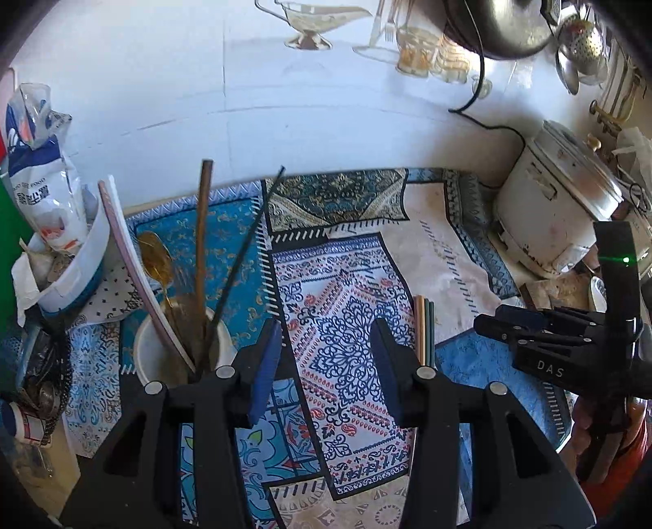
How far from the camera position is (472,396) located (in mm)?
67

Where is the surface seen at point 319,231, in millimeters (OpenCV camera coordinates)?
(-11, -47, 380)

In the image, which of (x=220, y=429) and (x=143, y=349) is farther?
(x=143, y=349)

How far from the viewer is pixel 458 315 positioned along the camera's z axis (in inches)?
12.68

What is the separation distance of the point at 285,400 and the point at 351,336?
10.8 cm

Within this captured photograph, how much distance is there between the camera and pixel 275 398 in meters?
0.235

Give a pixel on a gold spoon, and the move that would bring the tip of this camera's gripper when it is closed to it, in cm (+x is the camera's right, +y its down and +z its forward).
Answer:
(157, 256), offset (-13.2, -3.9, 3.3)

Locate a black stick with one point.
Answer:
(238, 262)

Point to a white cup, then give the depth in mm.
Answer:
(142, 346), 162 mm

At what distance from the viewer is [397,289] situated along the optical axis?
1.086 ft

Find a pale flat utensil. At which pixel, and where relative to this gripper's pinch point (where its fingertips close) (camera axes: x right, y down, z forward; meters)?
(122, 236), offset (-0.160, -0.055, 0.016)

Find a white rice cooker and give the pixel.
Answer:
(558, 215)

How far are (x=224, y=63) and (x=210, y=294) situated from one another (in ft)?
0.940

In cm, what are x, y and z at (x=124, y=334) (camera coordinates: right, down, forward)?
(-26.6, 9.5, 24.0)

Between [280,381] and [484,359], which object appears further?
[484,359]

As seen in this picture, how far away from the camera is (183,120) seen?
0.242m

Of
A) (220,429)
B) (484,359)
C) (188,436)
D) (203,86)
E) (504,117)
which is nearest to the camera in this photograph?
(220,429)

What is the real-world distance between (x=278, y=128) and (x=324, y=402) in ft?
1.115

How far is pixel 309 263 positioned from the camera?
0.341 metres

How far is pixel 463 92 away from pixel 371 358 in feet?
1.359

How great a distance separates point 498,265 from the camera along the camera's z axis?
394 millimetres

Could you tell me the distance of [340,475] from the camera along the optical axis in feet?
0.626

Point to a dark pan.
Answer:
(501,24)
